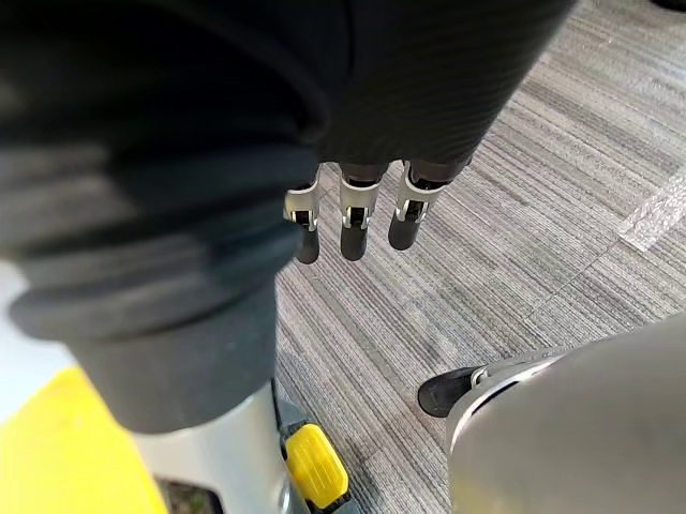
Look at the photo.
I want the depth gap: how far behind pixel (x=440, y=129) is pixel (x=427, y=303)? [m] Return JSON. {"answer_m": 0.511}
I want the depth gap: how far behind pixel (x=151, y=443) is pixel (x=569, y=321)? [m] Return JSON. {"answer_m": 0.447}
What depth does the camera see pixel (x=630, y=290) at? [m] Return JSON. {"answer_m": 0.493}
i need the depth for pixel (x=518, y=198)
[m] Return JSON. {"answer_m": 0.586}
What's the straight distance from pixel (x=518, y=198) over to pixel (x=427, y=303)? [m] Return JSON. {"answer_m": 0.251}
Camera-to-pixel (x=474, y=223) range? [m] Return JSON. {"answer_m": 0.600}
